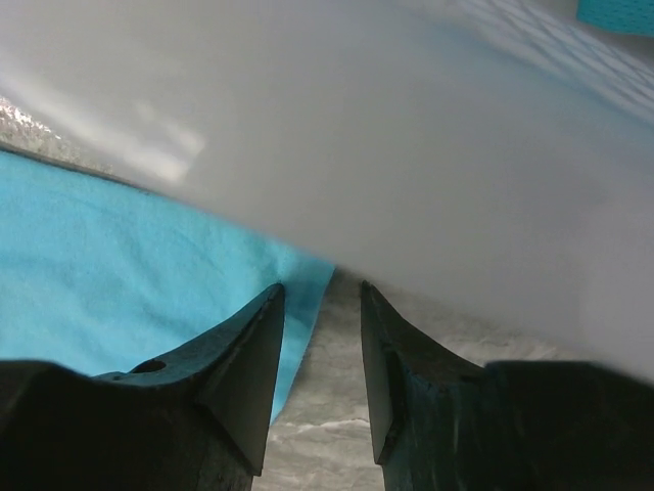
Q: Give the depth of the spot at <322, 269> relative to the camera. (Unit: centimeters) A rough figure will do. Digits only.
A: 15
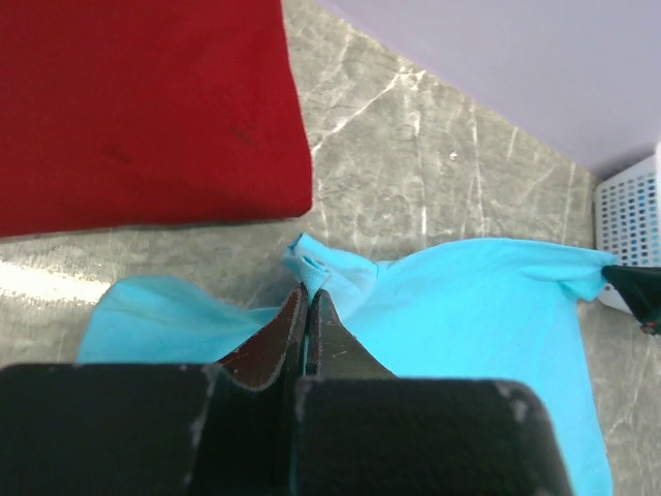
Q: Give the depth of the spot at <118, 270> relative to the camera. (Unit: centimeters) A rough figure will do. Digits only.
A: 27
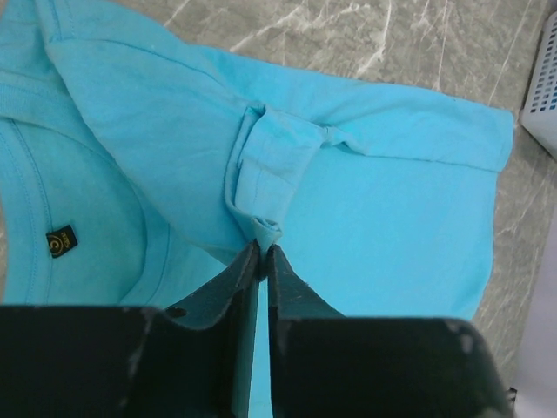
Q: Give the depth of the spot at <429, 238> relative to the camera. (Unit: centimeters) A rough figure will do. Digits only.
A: 45
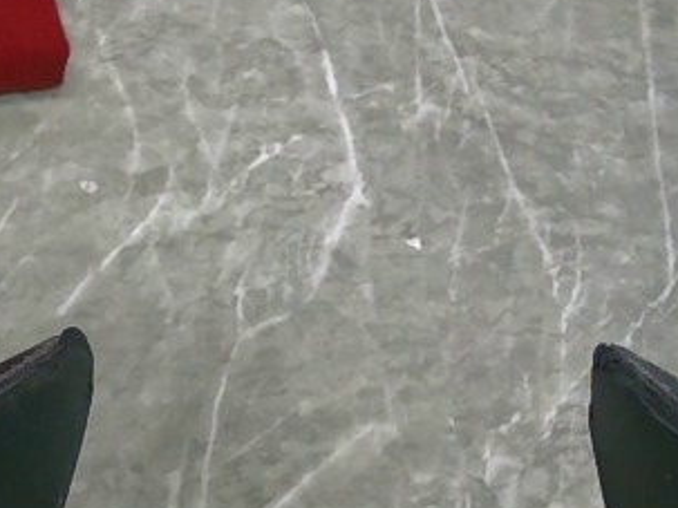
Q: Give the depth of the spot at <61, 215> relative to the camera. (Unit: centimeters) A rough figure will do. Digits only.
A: 40
